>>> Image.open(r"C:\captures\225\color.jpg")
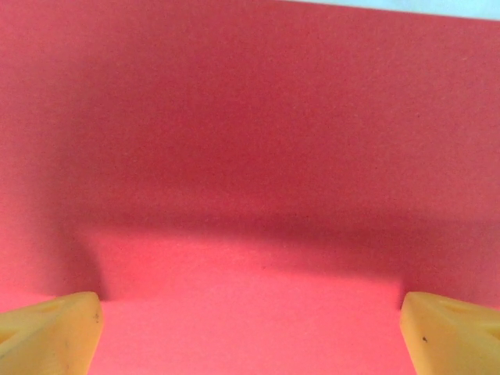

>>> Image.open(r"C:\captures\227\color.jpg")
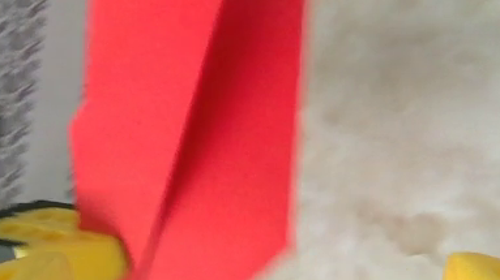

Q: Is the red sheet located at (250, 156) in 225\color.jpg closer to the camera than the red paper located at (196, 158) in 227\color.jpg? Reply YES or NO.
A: YES.
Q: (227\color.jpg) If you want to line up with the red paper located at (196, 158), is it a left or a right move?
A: Left.
